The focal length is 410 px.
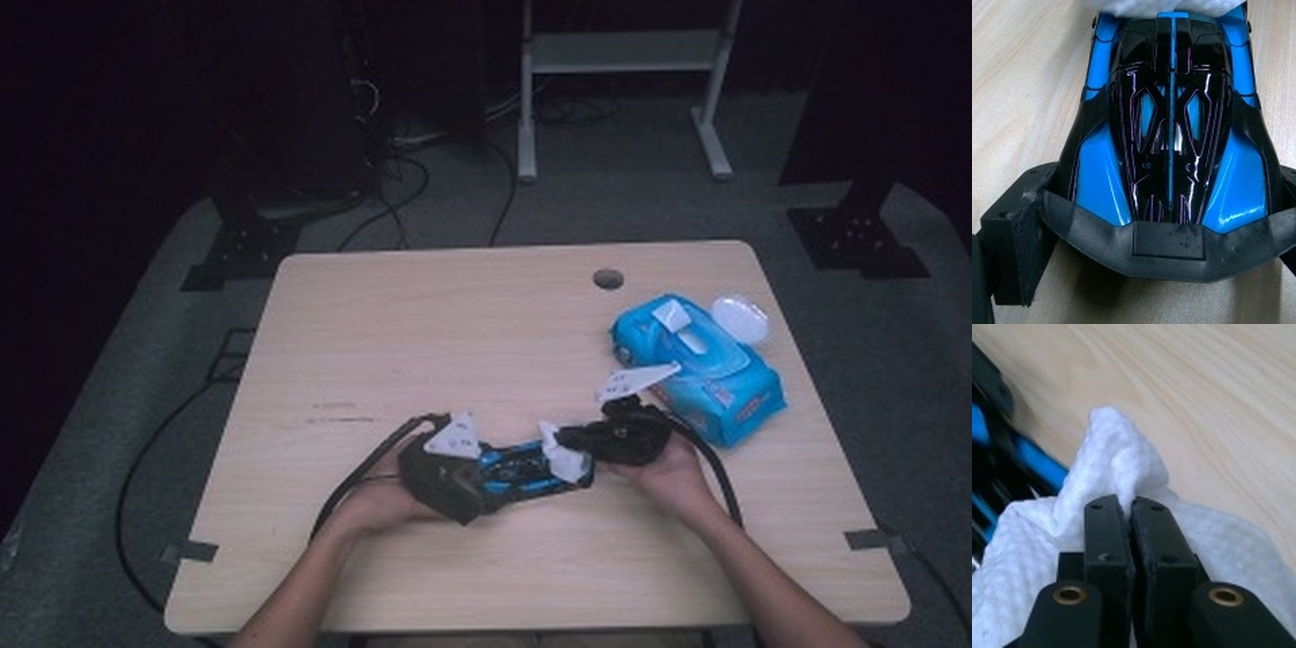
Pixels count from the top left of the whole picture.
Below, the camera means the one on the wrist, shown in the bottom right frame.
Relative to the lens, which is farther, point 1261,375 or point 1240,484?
point 1261,375

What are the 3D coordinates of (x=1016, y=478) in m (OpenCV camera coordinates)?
(-0.041, -0.003, 0.139)

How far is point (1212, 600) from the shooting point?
2.64 inches

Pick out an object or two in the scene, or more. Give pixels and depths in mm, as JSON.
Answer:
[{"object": "wipe", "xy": [1108, 452], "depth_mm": 96}]

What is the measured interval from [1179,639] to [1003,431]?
0.107 metres

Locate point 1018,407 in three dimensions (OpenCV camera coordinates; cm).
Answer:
(-5.6, -3.8, 19.2)

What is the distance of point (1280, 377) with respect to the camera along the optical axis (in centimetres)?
18.3

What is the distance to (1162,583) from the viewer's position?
68 mm

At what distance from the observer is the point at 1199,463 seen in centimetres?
16.1

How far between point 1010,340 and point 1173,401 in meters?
0.107

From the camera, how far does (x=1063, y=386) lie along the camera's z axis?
0.197m

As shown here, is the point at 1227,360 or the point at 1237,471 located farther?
the point at 1227,360

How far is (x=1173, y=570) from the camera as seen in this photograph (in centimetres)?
6.7

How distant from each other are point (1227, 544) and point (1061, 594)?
45mm

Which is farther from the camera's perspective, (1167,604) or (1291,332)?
(1291,332)

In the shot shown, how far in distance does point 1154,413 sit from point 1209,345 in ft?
0.161

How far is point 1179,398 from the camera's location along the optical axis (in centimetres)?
18.3

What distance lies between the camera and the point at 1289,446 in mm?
161
